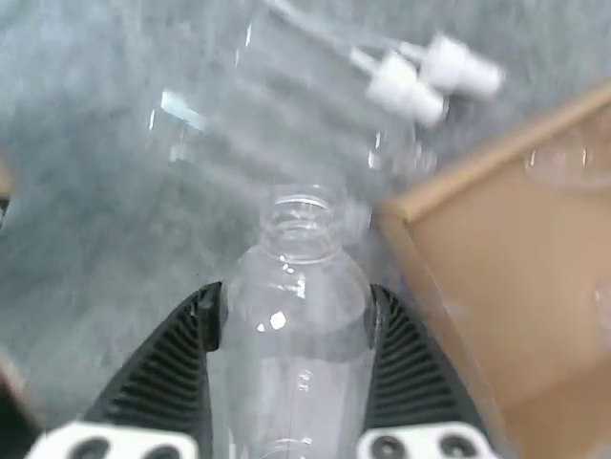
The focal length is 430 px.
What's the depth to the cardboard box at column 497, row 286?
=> ~10 in
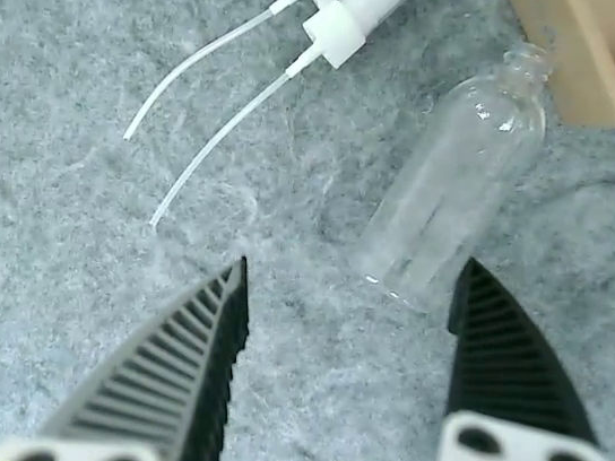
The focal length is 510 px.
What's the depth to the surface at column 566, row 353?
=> ~9 in
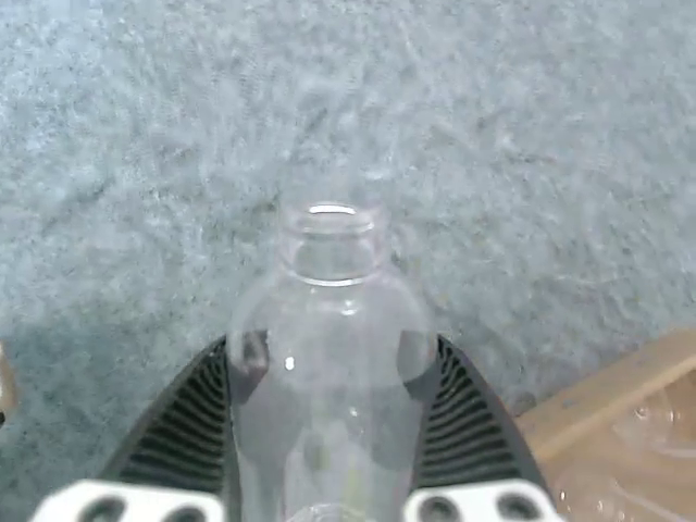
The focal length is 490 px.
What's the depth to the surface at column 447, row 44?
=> ~11 in
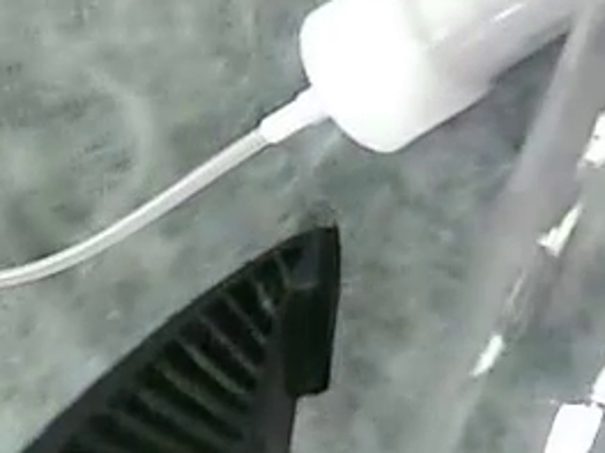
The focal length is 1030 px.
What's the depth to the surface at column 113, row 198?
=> ~8 in
